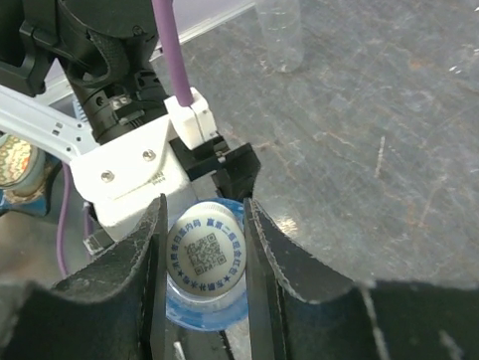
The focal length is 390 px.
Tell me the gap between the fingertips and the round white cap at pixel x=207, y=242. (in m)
The fingertips are 0.021 meters from the round white cap at pixel x=207, y=242.

